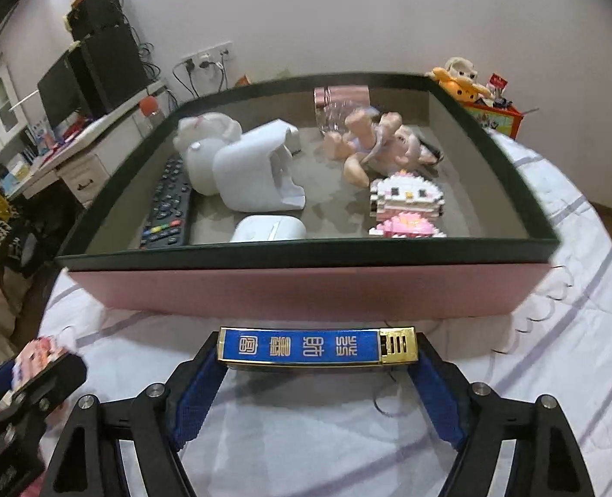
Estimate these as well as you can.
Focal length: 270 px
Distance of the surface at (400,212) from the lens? Looks like 13.9 cm.
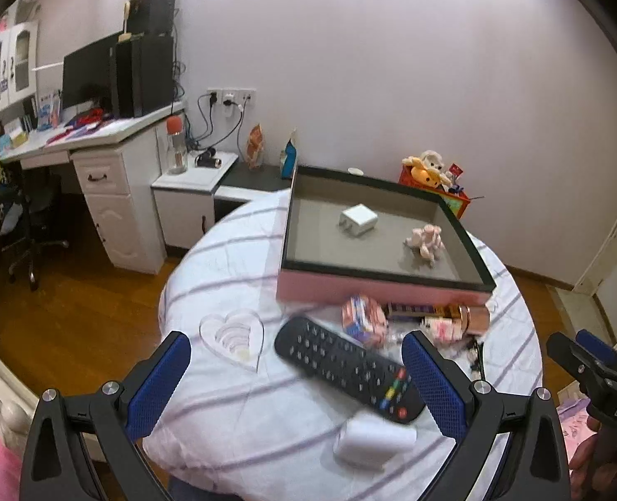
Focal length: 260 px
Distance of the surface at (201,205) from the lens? Looks like 100.1 cm.
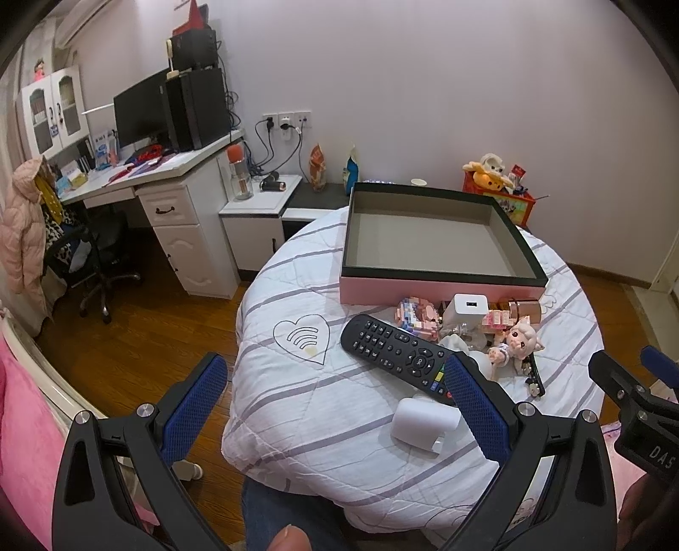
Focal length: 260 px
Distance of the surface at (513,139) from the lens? Looks like 94.3 cm.
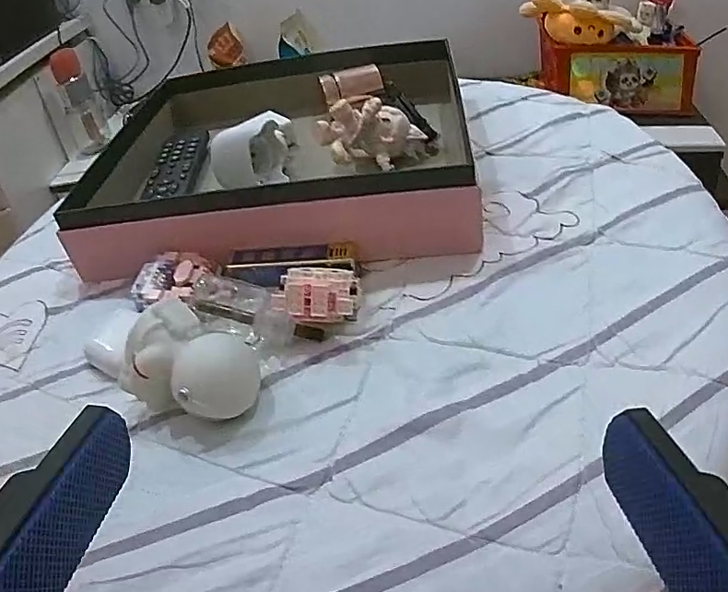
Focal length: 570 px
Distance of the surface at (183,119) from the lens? Looks like 53.0 cm.
